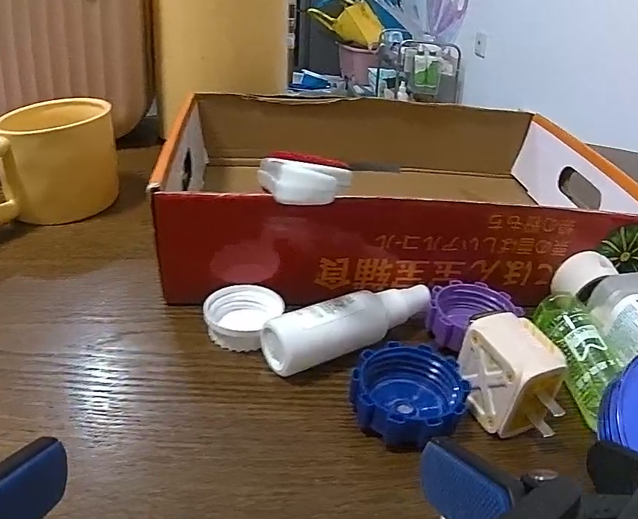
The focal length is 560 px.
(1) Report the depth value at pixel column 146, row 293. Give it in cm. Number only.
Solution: 31.8
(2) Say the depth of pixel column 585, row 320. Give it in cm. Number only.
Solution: 27.1
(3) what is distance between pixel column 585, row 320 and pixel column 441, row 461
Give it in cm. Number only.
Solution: 18.3
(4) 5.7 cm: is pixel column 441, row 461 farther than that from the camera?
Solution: yes
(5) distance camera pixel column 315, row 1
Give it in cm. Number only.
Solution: 277.6
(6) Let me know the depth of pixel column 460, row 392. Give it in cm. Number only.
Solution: 23.5
